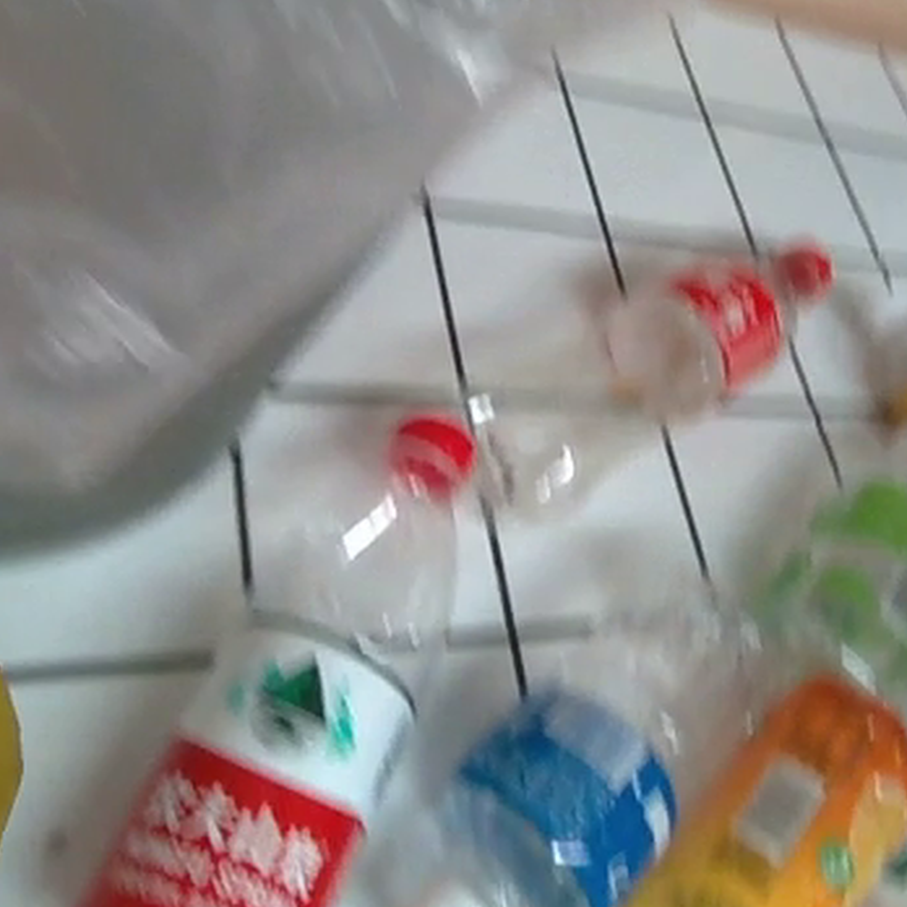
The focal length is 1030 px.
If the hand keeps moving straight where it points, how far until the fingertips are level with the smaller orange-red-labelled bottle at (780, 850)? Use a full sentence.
The gripper's remaining advance to be level with the smaller orange-red-labelled bottle at (780, 850) is 0.152 meters.

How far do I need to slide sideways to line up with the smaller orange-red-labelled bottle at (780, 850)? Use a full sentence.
I need to move sideways to line up with the smaller orange-red-labelled bottle at (780, 850), and the move is 0.095 meters right.

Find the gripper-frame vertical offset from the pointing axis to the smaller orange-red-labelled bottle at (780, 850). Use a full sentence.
In the tool frame, the vertical correction needed to align with the smaller orange-red-labelled bottle at (780, 850) is 0.220 meters down.

